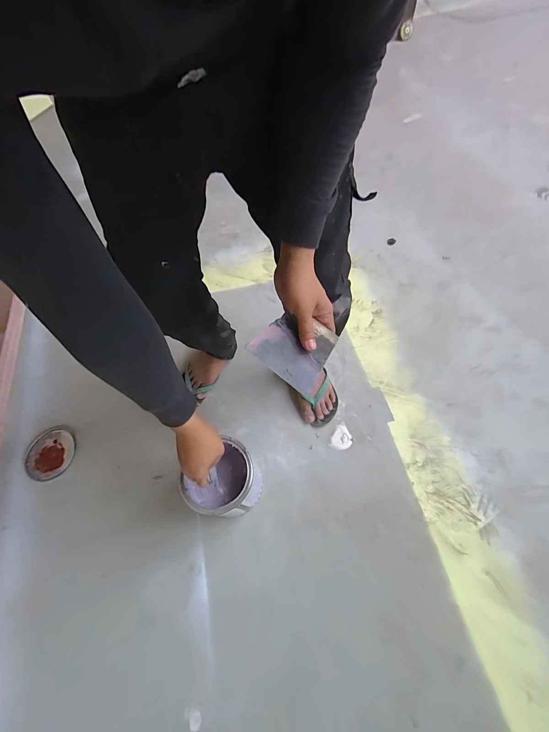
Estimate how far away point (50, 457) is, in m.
0.91
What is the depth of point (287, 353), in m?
0.44
